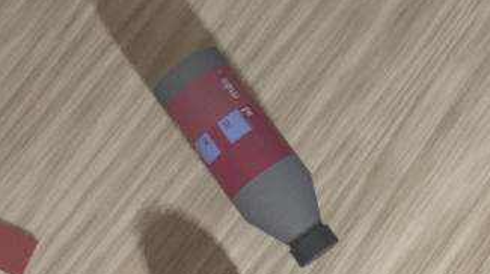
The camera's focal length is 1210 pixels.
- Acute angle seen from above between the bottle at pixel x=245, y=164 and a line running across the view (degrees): 54
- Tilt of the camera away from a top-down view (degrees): 18
